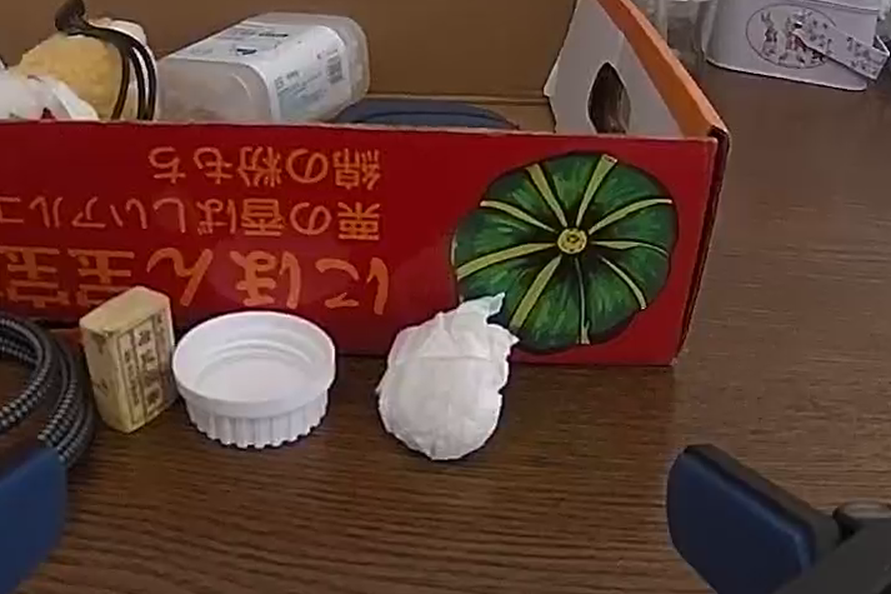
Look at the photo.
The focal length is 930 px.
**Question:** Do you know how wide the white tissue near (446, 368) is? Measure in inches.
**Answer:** 1.2 inches

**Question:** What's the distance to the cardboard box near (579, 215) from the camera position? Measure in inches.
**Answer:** 9.2 inches

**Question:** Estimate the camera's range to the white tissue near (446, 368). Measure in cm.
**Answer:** 22.3 centimetres

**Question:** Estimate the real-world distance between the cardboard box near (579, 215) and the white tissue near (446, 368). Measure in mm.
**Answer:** 52 millimetres

